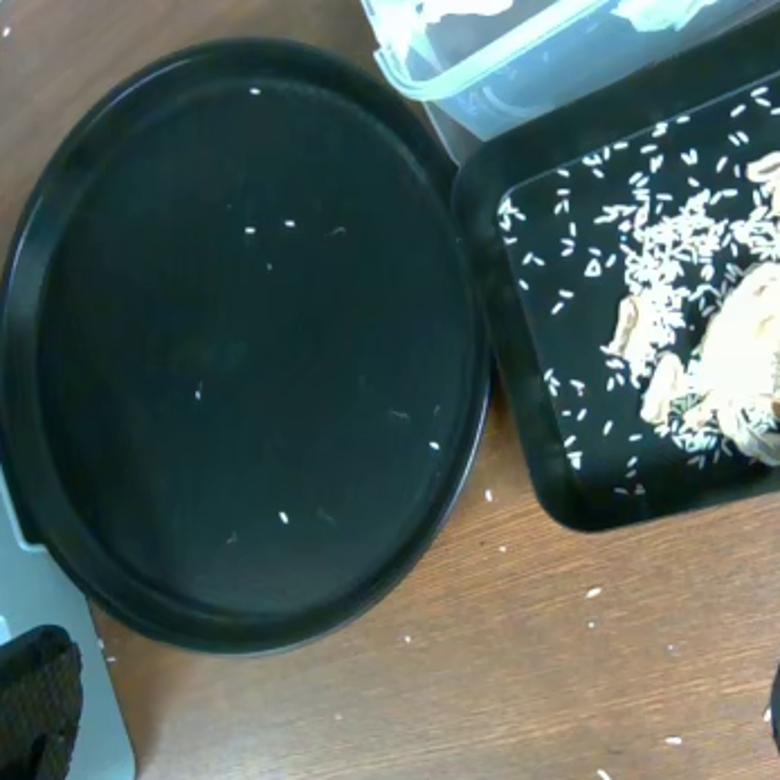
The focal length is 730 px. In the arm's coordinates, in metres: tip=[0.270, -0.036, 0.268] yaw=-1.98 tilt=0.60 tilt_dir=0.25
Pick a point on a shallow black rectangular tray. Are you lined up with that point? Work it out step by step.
Shallow black rectangular tray: at (628, 466)
Going straight down, the gripper lands at: (651, 494)
Gap right in the picture ≈ -0.010 m
Gap up in the picture ≈ 0.013 m
Picture right, in the arm's axes = (cos(yaw), sin(yaw)) = (cos(-1.98), sin(-1.98)) = (-0.398, -0.917)
Picture up, in the arm's axes = (-sin(yaw), cos(yaw)) = (0.917, -0.398)
Move = gap right × picture right + gap up × picture up = -0.010 × (-0.398, -0.917) + 0.013 × (0.917, -0.398) = (0.016, 0.004) m
Target = tip + move = (0.270, -0.036) + (0.016, 0.004) = (0.286, -0.032) m
Length of the move = √(0.016² + 0.004²) = 0.016 m
Lined up (within 0.02 m)? 0.016 < 0.02, so yes
